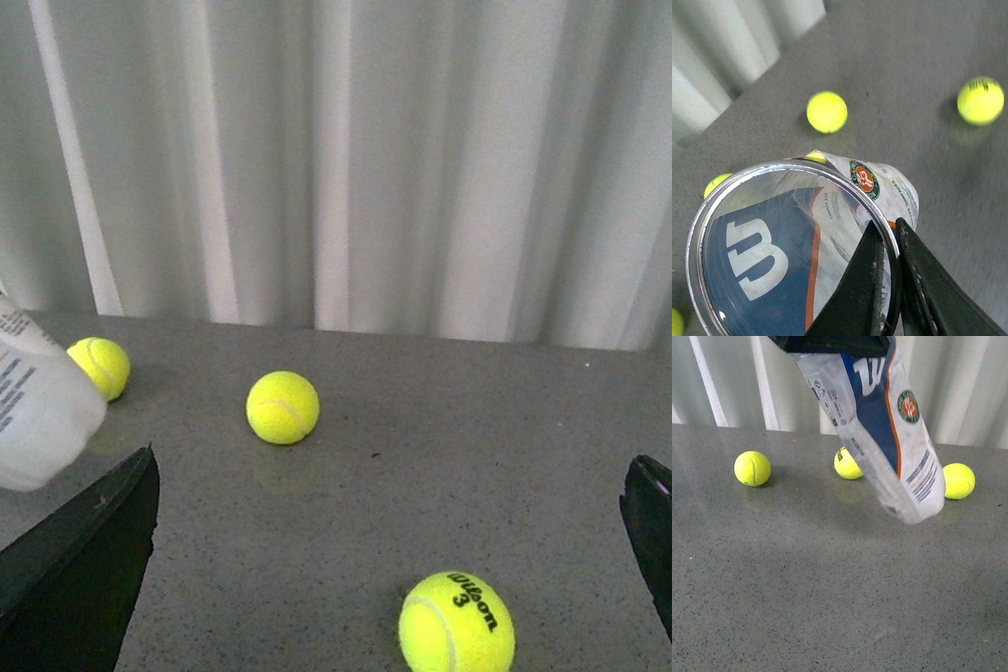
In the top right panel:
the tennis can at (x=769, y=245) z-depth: 13.0 centimetres
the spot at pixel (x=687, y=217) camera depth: 45.1 centimetres
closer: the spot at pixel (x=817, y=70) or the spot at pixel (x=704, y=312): the spot at pixel (x=704, y=312)
